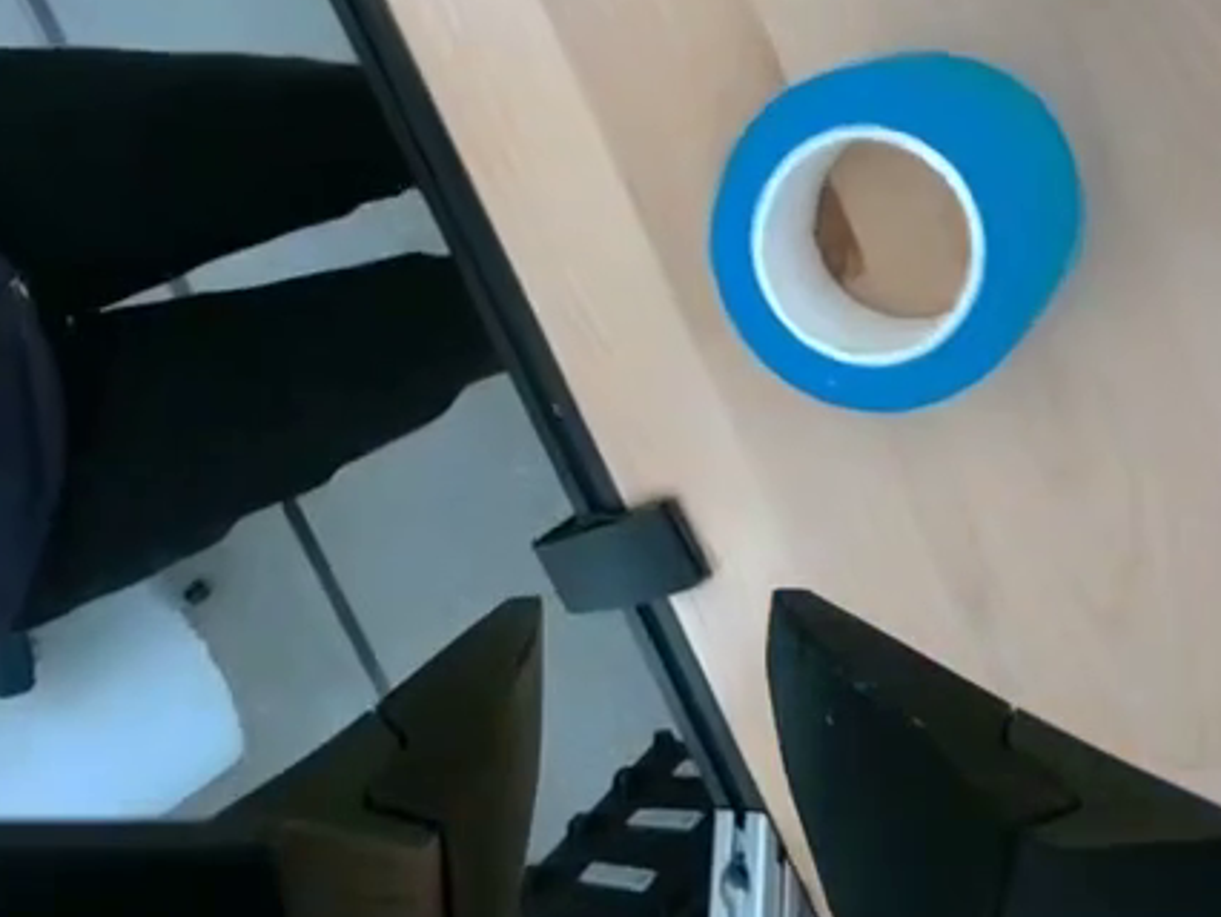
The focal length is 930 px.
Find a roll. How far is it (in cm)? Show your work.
Position in the image: (932, 104)
Opposite edges: (717, 285), (1078, 181)
Size in pixels = √((1078 − 717)² + (285 − 181)²) = 376 px
Actual size ≈ 6.1 cm
Depth = focal length × actual size / size in pixels = 930 × 6.1 / 376 = 15.1 cm
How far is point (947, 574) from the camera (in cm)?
20.4
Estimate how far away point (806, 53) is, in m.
0.178
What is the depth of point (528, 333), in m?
0.255
